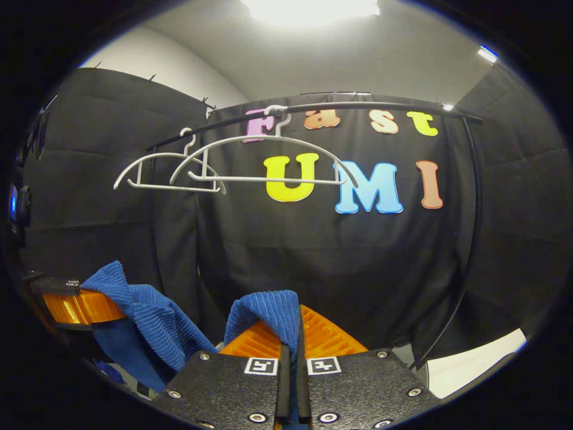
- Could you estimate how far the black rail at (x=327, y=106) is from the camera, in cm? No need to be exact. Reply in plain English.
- The range from the camera to the black rail at (x=327, y=106) is 33 centimeters.
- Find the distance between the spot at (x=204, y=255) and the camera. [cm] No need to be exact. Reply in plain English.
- The range from the camera to the spot at (x=204, y=255) is 112 centimeters.
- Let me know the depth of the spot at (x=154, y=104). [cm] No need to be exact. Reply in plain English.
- The z-distance from the camera to the spot at (x=154, y=104) is 84 centimeters.
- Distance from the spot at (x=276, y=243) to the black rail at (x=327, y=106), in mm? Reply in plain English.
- The actual distance between the black rail at (x=327, y=106) and the spot at (x=276, y=243) is close to 808 millimeters.
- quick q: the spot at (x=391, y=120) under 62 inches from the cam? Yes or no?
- yes
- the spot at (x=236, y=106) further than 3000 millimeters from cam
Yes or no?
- no
